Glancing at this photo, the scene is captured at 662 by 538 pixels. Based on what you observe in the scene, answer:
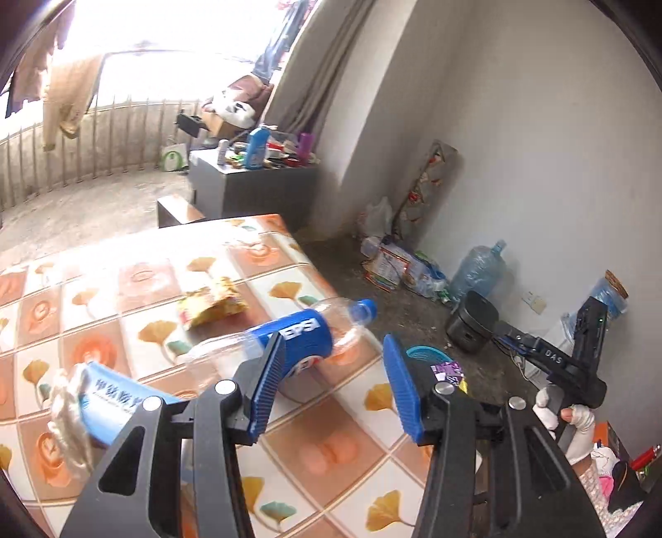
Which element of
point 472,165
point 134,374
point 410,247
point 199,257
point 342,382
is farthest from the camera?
point 410,247

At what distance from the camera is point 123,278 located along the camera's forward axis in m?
0.257

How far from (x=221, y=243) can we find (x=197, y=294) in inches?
5.27

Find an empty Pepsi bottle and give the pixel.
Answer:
(290, 335)

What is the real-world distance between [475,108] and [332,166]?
95.0 cm

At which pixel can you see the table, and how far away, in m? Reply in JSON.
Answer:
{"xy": [137, 290], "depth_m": 0.255}

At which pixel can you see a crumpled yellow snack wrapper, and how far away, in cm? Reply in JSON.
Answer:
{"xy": [213, 302], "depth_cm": 26.5}

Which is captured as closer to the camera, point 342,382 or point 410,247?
point 342,382

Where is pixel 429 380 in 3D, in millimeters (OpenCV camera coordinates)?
(36, 38, 83)

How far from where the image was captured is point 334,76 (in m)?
1.033

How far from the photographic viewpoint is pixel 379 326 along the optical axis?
3.410ft

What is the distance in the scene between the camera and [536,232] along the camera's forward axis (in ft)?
3.468

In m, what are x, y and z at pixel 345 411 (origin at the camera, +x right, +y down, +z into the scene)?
(0.014, 0.138, 0.234)

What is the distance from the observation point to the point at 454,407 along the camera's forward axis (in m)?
0.064

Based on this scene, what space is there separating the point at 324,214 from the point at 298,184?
255 millimetres

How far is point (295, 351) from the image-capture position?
21.9 centimetres

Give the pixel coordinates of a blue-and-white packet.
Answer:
(120,402)

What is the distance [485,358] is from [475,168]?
3.457 feet

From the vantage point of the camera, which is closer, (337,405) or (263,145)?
(337,405)

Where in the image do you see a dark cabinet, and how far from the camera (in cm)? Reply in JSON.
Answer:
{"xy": [257, 186], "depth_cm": 95.3}

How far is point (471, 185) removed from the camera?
1253 millimetres

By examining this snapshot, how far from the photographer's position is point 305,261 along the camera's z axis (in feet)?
1.374
